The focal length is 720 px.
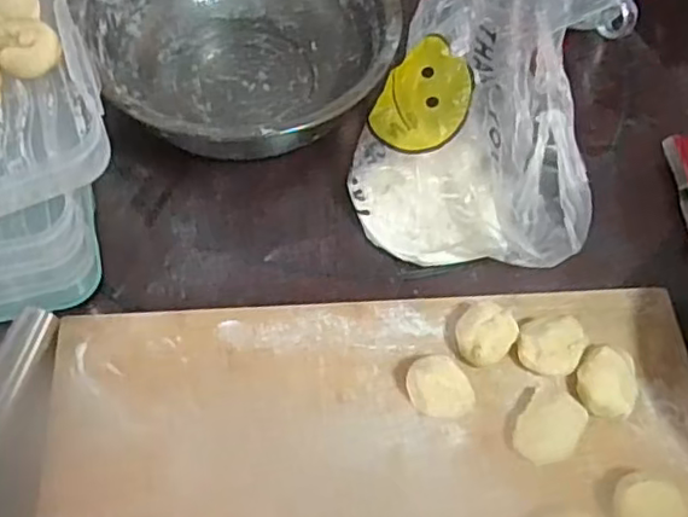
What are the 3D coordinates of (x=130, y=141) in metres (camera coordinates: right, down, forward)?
(-0.202, -0.110, 0.681)

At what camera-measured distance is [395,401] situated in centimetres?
55.1

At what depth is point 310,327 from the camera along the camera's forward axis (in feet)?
1.887

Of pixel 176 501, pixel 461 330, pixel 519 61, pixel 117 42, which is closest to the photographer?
pixel 176 501

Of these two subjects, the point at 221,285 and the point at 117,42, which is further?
the point at 117,42

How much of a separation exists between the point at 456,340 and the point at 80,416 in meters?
0.291

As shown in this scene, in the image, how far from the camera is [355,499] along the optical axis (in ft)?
1.711

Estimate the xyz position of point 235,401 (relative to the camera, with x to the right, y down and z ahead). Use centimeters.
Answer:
(-8.2, 10.8, 54.4)

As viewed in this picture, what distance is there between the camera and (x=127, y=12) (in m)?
0.698

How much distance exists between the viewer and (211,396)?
54.5cm

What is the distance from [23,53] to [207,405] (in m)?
0.296

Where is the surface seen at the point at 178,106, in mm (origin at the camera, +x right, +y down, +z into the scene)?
(-159, -145, 690)

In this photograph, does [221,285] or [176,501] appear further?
[221,285]

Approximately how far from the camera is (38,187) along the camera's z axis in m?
0.510

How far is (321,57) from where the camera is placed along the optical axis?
73.5 cm

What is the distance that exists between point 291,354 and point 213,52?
0.343 m

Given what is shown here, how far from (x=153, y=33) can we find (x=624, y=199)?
0.489 meters

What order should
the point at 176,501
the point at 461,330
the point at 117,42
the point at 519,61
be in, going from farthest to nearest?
1. the point at 117,42
2. the point at 519,61
3. the point at 461,330
4. the point at 176,501

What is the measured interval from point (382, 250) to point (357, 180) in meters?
0.065

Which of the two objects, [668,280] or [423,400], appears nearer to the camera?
[423,400]

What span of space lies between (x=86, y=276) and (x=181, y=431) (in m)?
0.157

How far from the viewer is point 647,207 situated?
0.675m

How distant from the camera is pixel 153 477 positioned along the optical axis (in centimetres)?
51.5
